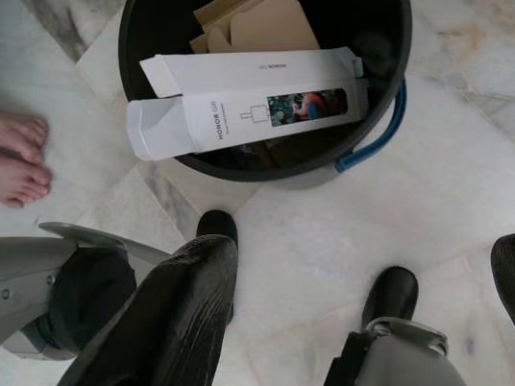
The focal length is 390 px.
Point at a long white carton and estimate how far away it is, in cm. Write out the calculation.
Pixel: (249, 99)
Opposite edges: (237, 53), (252, 142)
Size in the image = sqrt((252 - 237)^2 + (142 - 53)^2) = 90 px
True size ≈ 10.2 cm
Distance = focal length * true size / size in the image = 390 * 10.2 / 90 = 44.2 cm
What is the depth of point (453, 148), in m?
0.61
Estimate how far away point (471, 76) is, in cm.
60.8
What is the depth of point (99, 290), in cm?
30.0
